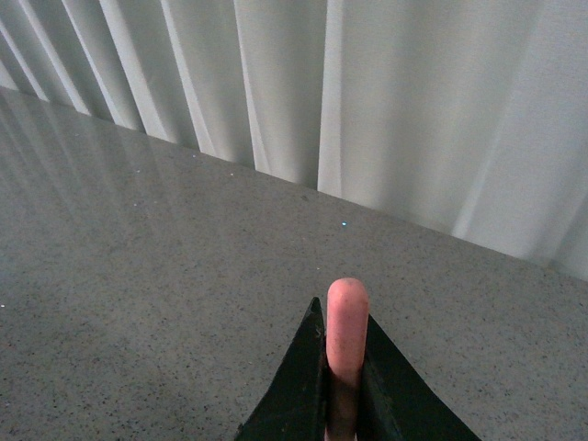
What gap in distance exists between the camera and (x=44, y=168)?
64.4 centimetres

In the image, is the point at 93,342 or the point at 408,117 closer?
the point at 93,342

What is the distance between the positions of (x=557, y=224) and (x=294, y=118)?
0.341m

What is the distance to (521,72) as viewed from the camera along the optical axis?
1.033ft

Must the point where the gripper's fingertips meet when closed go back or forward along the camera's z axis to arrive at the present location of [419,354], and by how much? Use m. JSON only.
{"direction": "forward", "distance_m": 0.241}

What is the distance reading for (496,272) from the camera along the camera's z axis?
410 millimetres

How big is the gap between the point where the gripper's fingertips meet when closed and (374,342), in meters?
0.024

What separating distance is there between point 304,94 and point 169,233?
0.846ft

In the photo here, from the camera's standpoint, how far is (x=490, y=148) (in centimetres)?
37.4

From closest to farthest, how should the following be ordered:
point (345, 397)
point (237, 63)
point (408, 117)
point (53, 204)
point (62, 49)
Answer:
1. point (345, 397)
2. point (408, 117)
3. point (237, 63)
4. point (53, 204)
5. point (62, 49)

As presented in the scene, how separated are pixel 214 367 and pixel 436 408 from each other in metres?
0.315

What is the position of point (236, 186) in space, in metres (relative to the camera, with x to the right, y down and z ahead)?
(-0.089, -0.058, 0.560)

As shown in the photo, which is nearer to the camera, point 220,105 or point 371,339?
point 371,339

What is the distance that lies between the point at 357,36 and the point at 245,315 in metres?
0.314

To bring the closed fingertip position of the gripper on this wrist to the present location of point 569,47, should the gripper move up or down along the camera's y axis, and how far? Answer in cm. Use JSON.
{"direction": "up", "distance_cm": 16.5}

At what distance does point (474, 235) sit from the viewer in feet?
1.454

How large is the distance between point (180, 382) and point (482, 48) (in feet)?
1.414

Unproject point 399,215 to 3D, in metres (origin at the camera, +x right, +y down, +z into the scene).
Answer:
(0.149, -0.014, 0.521)

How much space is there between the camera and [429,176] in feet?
1.578

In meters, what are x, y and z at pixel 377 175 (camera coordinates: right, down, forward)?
(0.110, -0.067, 0.486)

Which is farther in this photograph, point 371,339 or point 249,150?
point 249,150

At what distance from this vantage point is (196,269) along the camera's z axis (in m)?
0.438

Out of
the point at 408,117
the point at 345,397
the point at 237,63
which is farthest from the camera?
the point at 237,63

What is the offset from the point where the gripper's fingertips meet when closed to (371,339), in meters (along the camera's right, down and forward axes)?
(0.009, 0.002, -0.021)

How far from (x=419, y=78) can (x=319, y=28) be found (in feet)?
0.420

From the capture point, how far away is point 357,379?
0.238 feet

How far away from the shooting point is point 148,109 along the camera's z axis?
66.3 centimetres
